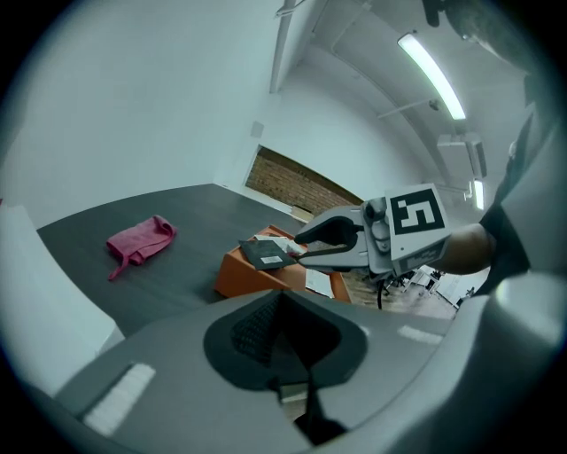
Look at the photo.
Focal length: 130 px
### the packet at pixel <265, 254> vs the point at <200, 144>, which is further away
It would be the point at <200, 144>.

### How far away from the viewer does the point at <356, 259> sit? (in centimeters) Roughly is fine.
Estimated at 15 cm.

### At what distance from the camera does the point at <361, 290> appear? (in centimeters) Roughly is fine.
That's 200 cm.

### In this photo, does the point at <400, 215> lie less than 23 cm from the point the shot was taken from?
yes

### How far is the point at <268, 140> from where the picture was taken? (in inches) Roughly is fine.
Around 66 in.

